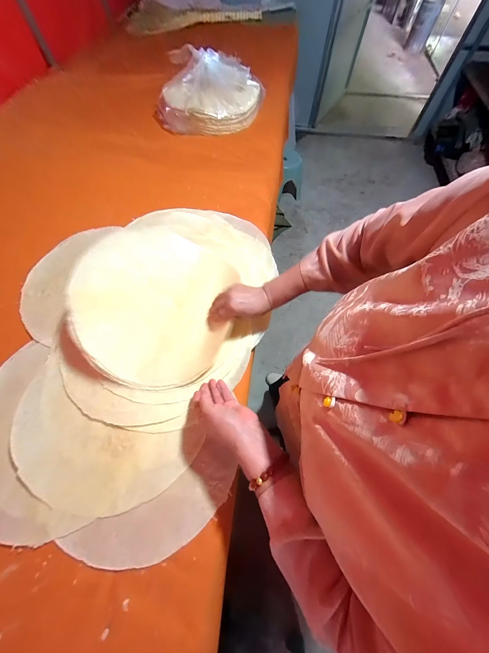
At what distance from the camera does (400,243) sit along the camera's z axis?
303mm

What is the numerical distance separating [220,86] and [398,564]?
4.478 feet

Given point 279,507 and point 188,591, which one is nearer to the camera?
point 279,507

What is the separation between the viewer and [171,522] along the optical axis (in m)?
0.397

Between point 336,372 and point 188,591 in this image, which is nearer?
point 336,372

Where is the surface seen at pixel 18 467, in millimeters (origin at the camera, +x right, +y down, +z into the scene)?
(-412, 257, 432)

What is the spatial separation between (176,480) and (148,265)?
0.452 m

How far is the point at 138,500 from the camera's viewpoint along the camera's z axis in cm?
41.3

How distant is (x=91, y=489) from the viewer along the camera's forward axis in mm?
421

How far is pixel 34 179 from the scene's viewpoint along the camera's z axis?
36.00 inches

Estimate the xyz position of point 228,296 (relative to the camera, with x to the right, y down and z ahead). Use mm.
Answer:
(-33, -61, 483)

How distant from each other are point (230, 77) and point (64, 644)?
155.4 cm

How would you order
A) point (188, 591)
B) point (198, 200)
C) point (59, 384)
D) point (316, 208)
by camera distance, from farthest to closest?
1. point (316, 208)
2. point (198, 200)
3. point (59, 384)
4. point (188, 591)

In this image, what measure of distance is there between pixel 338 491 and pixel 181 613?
1.140 ft

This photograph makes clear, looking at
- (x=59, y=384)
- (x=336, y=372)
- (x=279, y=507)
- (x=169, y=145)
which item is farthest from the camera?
(x=169, y=145)

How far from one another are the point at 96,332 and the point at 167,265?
0.716 feet

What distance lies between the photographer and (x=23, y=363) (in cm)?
52.6

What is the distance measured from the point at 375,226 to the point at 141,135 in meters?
1.087

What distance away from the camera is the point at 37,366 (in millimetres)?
521

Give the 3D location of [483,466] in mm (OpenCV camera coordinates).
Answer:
(132, 77, 131)

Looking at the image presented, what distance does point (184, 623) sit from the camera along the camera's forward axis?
343 millimetres

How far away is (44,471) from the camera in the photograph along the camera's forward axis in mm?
433

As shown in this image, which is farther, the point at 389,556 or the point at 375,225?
the point at 375,225
